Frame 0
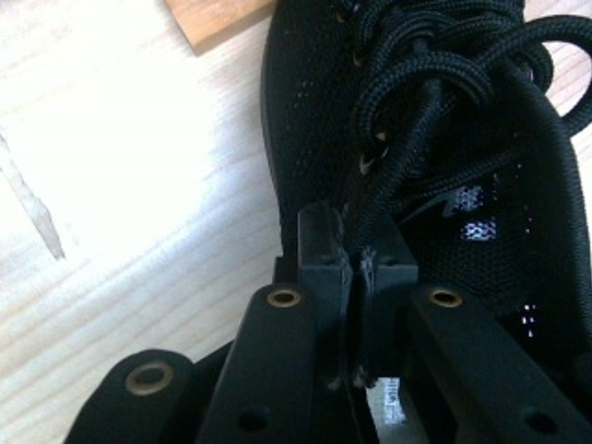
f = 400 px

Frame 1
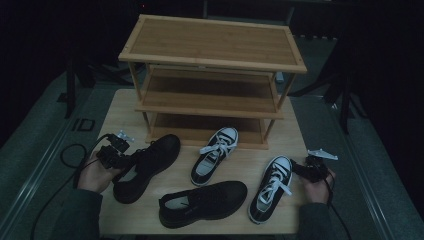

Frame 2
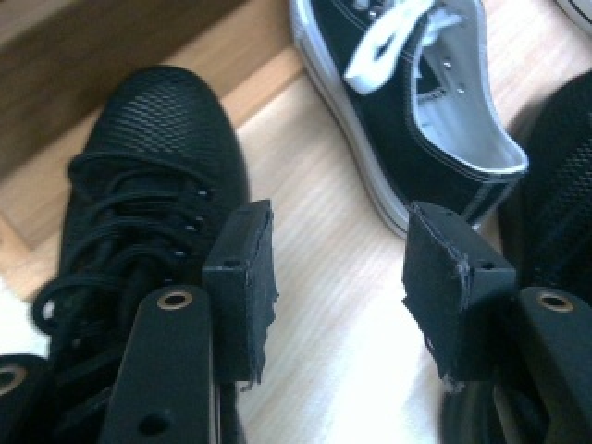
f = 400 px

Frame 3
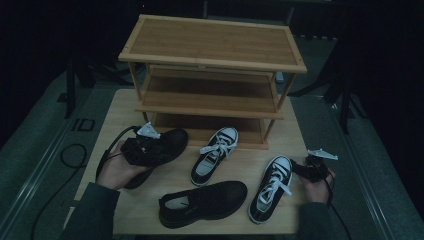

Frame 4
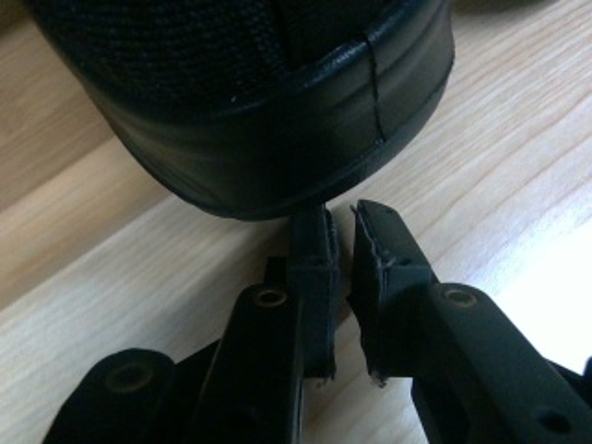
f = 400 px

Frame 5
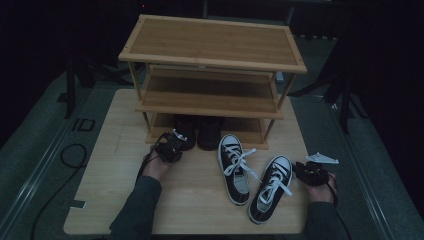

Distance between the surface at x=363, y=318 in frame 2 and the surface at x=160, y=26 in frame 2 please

around 25.6 cm

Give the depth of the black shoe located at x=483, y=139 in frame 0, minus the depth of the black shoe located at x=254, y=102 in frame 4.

3.4 cm

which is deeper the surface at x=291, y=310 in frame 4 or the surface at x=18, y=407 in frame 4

the surface at x=18, y=407 in frame 4

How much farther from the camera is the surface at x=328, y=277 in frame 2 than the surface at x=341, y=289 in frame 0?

16.2 cm

